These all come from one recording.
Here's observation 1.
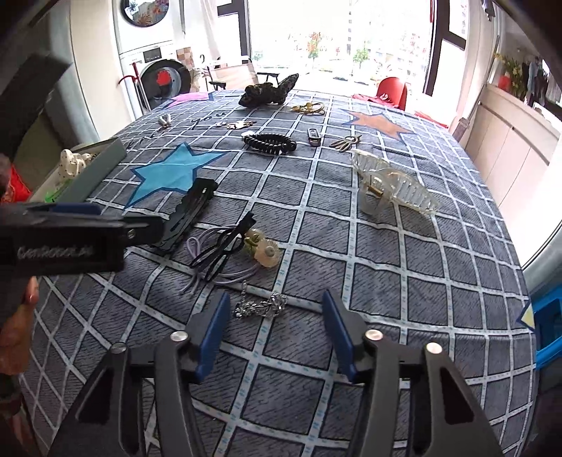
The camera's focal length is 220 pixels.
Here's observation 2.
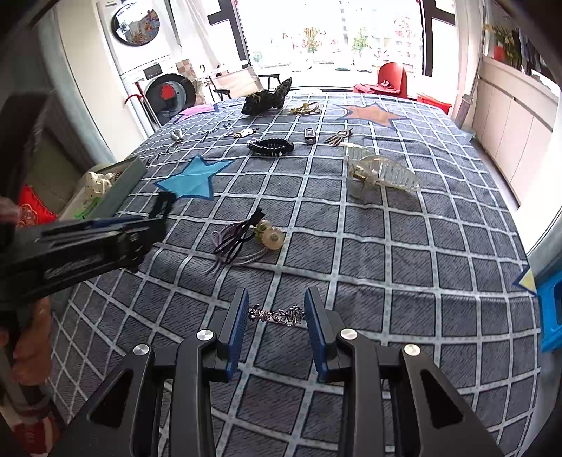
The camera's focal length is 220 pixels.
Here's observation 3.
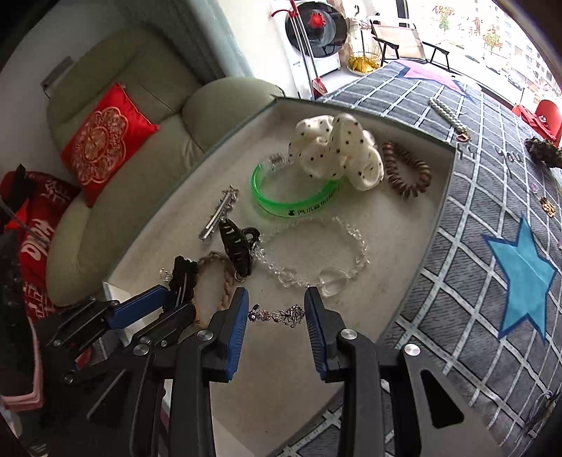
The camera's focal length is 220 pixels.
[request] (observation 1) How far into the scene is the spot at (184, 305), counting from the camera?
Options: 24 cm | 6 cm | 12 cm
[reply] 12 cm
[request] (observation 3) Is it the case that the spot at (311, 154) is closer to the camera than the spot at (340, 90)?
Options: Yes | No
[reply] Yes
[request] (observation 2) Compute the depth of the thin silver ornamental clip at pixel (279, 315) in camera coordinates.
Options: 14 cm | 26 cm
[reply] 14 cm
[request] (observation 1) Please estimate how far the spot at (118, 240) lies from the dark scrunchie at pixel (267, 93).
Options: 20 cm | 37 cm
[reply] 37 cm
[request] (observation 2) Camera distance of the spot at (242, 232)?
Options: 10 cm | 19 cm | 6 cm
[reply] 19 cm
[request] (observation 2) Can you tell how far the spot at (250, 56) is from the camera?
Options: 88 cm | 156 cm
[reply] 156 cm
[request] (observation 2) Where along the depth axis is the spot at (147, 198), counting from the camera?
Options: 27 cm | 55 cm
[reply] 27 cm
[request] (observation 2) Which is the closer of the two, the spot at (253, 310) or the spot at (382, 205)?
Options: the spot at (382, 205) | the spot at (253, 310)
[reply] the spot at (253, 310)
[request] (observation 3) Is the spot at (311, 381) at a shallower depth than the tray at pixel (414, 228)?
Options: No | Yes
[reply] Yes
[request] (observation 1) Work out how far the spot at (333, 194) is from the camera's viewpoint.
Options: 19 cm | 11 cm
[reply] 19 cm
